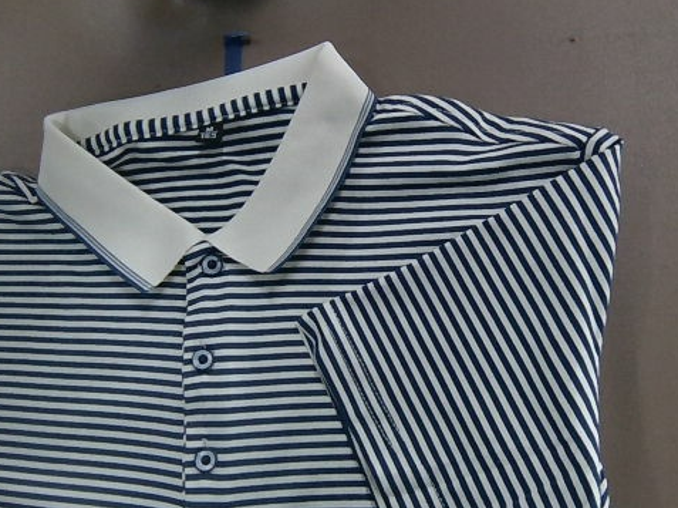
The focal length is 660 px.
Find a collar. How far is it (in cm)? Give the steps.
Pixel: (127, 226)
Endpoints: (62, 219), (358, 141)
Size in pixels = √((358 - 62)² + (219 - 141)²) = 306 px
True size ≈ 16.6 cm
Depth = focal length · true size / size in pixels = 660 · 16.6 / 306 = 35.8 cm
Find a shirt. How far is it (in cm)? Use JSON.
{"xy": [269, 349], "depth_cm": 33.6}
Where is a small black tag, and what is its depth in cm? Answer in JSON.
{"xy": [209, 135], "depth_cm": 35.4}
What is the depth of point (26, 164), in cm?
38.3
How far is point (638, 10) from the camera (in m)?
0.340
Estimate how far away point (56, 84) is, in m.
0.389
